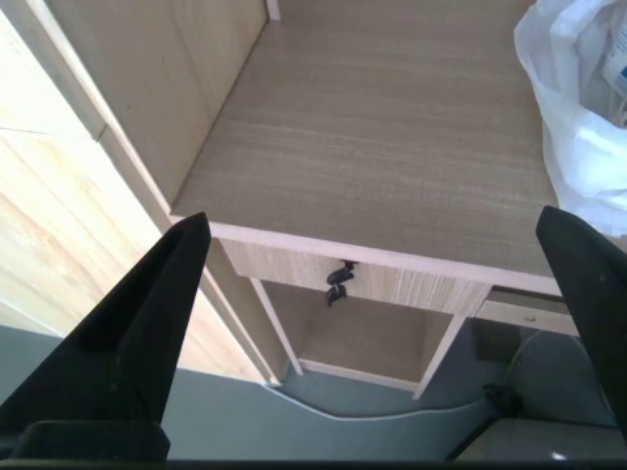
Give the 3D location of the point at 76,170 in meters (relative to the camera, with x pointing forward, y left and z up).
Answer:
(0.356, 0.193, 0.053)

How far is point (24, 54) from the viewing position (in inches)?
10.20

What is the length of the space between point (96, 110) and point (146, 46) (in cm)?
7.1

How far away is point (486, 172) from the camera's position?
40.6 centimetres

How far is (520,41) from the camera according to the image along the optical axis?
1.489 feet

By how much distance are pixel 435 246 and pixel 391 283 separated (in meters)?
0.09

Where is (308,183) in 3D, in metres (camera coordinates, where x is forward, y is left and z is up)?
(0.416, 0.003, 0.050)

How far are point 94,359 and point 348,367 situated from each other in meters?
0.86

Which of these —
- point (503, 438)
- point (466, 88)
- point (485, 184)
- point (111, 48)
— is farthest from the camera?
point (503, 438)

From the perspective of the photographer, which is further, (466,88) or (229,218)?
(466,88)

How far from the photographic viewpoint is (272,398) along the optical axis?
0.98 metres

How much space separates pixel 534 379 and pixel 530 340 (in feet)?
0.31

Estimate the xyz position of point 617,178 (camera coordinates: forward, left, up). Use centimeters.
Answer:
(32.2, -23.8, 4.5)

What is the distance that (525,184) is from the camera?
39.5 centimetres

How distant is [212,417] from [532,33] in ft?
3.11

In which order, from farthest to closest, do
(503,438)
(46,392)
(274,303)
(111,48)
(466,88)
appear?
(503,438) > (274,303) > (466,88) > (111,48) > (46,392)

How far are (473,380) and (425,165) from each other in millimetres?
726

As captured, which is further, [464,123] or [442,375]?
[442,375]

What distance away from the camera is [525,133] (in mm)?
428

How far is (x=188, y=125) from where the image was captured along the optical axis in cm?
42.2

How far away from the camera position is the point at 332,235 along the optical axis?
385mm

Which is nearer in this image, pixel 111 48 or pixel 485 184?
pixel 111 48

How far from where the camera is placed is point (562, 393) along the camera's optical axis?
0.93m
